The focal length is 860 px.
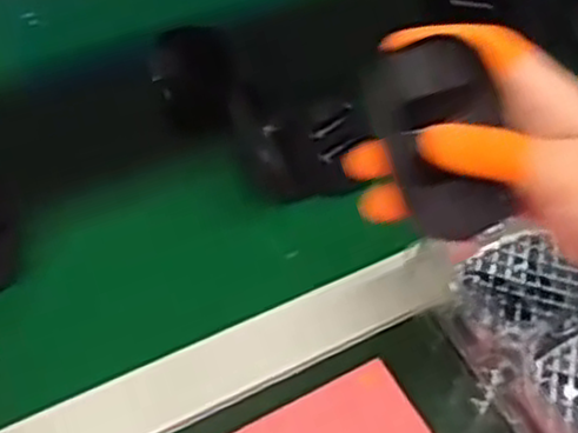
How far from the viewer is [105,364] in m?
0.519

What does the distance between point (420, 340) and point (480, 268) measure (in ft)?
0.180

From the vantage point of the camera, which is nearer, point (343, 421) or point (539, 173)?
point (539, 173)

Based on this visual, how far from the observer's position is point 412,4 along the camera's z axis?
2.312ft

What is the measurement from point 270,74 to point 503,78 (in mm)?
301

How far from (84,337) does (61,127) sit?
168 mm

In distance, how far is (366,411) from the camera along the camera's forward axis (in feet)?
1.564

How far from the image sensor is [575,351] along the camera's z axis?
0.478 meters

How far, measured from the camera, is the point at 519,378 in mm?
457

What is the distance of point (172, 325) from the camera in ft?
1.724

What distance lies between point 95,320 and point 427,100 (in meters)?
0.257

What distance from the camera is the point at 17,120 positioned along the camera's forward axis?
62.4cm

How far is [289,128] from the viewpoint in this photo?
0.613 meters

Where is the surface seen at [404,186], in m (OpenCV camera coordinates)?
(0.050, -0.014, 0.371)

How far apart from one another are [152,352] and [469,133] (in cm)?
25.4

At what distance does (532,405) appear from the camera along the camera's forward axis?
17.85 inches

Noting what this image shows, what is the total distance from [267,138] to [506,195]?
279mm

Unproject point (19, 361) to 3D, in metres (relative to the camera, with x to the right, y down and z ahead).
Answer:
(-0.151, 0.079, 0.508)

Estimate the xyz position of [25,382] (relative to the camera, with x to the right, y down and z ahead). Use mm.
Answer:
(-147, 91, 507)
